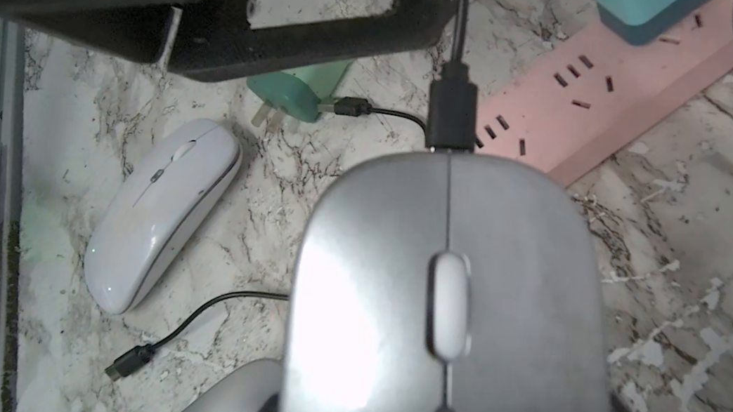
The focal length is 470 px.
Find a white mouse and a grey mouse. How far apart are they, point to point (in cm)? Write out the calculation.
White mouse: at (166, 198), depth ~ 25.4 cm
Grey mouse: at (442, 406), depth ~ 7.0 cm
Difference in the image plane ~ 14.4 cm
Depth difference = 25.4 - 7.0 = 18.4 cm
Distance = sqrt(difference in the image plane**2 + depth difference**2) = sqrt(14.4**2 + 18.4**2) = 23.4 cm
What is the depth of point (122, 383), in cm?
24.2
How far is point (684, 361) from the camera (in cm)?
16.5
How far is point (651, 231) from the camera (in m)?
0.187
